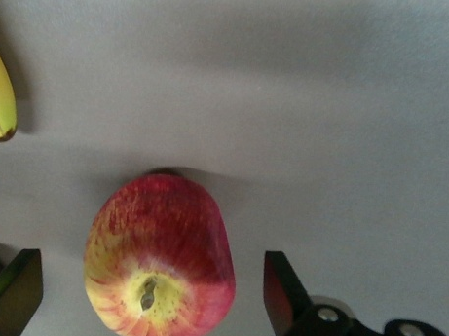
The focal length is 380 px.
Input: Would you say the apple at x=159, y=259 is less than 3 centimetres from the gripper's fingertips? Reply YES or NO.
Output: YES
